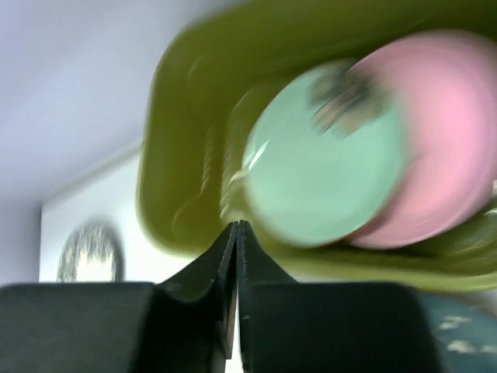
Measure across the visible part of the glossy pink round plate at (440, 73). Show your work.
Actual size ≈ 18.6 cm
Edges: (422, 240), (430, 32)
Apparent size = sqrt((430 - 422)^2 + (240 - 32)^2) = 208 px
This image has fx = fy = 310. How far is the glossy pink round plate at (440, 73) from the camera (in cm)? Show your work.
Distance = focal length * actual size / apparent size = 310 * 18.6 / 208 = 27.7 cm
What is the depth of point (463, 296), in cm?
29.3
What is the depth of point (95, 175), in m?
0.730
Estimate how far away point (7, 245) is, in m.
0.775
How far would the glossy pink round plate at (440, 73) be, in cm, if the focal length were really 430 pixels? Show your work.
Distance = focal length * actual size / apparent size = 430 * 18.6 / 208 = 38.5 cm
